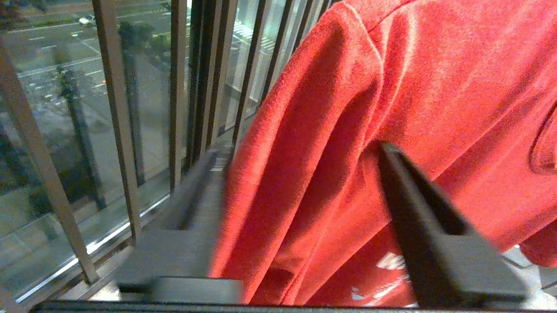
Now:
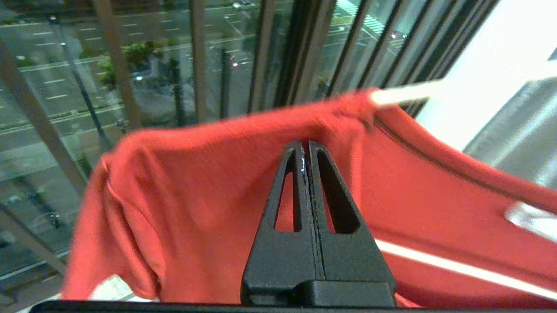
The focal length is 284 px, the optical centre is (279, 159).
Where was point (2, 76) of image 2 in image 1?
out of view
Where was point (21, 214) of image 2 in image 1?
out of view
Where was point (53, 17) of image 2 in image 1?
out of view
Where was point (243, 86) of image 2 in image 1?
[158, 71]
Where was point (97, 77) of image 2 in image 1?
out of view
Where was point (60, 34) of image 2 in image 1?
out of view
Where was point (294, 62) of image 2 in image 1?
[209, 40]
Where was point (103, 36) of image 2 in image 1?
out of view
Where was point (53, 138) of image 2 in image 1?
out of view
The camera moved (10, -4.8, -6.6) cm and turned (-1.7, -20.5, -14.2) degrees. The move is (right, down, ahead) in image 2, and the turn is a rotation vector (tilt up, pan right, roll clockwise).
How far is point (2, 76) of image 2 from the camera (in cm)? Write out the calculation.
Match in image 1: out of view, so can't triangulate
Estimated depth ≈ 41.0 cm
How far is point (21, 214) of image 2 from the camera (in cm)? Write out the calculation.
Match in image 1: out of view, so can't triangulate
Estimated depth ≈ 58.5 cm
